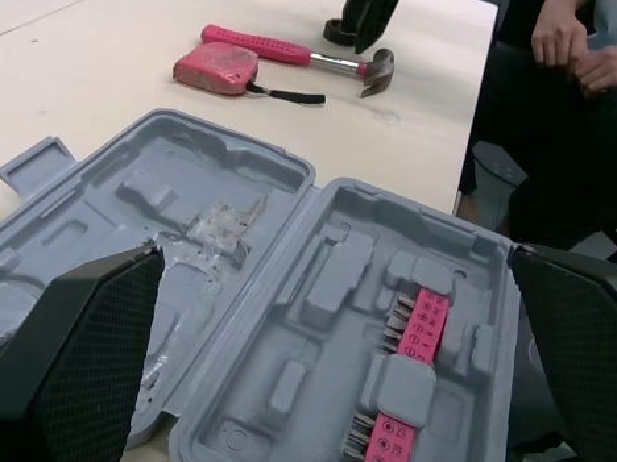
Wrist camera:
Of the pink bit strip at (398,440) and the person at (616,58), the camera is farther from the person.
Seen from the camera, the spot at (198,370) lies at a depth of 222 millimeters.
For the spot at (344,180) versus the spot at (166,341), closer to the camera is the spot at (166,341).
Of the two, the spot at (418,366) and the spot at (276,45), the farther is the spot at (276,45).
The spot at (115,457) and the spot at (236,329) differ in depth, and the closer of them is the spot at (115,457).
